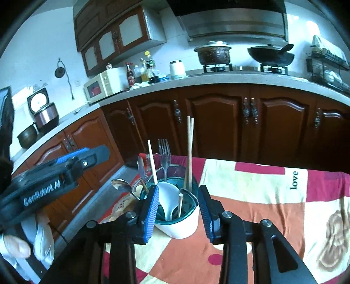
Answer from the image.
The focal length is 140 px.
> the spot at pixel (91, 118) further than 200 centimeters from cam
No.
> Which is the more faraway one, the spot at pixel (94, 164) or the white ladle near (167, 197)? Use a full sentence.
Depth comparison of the spot at pixel (94, 164) and the white ladle near (167, 197): the farther is the white ladle near (167, 197).
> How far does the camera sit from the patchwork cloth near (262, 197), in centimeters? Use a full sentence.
In this image, the depth of the patchwork cloth near (262, 197) is roughly 30.3 centimeters.
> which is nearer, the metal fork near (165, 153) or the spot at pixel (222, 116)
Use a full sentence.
The nearer to the camera, of the metal fork near (165, 153) and the spot at pixel (222, 116), is the metal fork near (165, 153).
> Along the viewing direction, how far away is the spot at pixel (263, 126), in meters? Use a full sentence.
The estimated depth of the spot at pixel (263, 126) from the camera is 0.601 meters.
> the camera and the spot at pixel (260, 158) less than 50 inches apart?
Yes.
